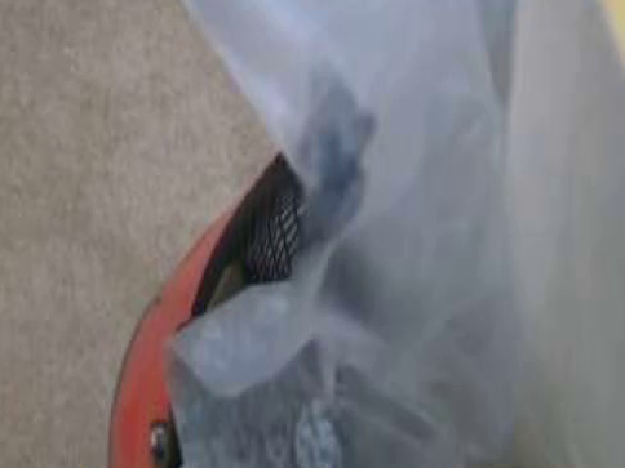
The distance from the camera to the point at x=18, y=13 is 64 cm.
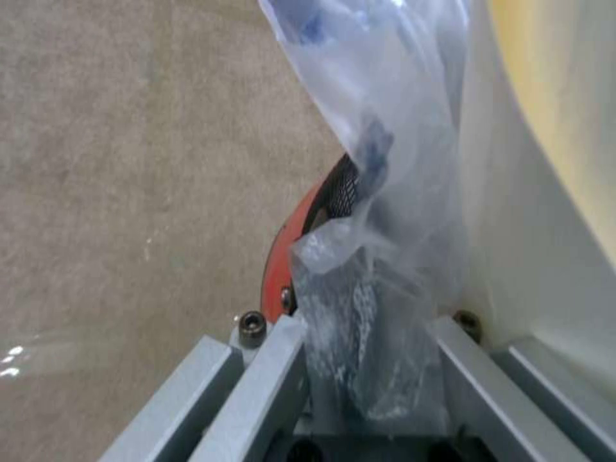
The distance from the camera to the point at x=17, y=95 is 51 cm.
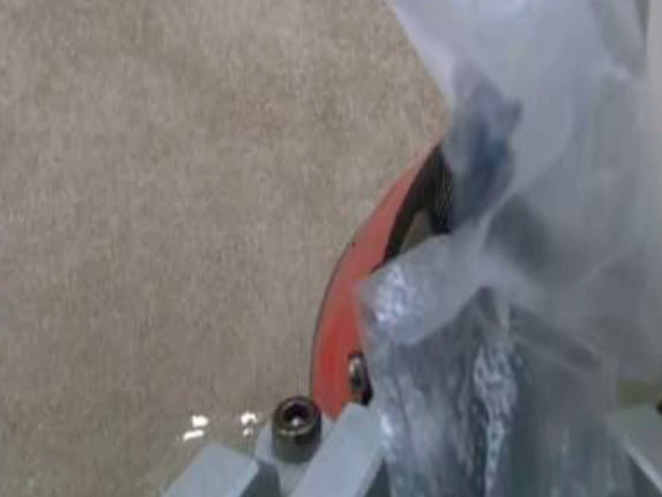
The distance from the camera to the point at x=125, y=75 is 54 cm.
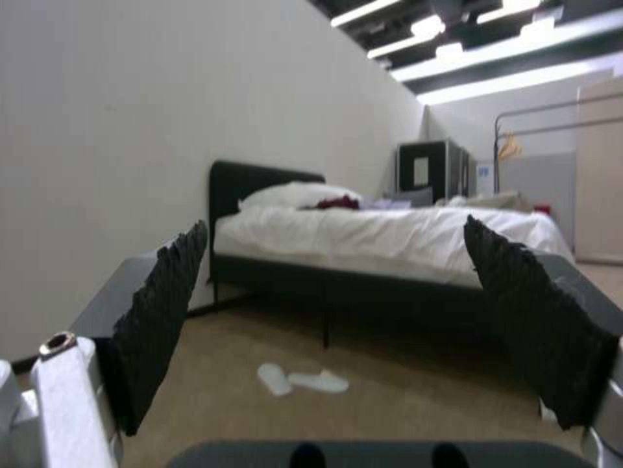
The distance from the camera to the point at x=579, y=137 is 441 cm.
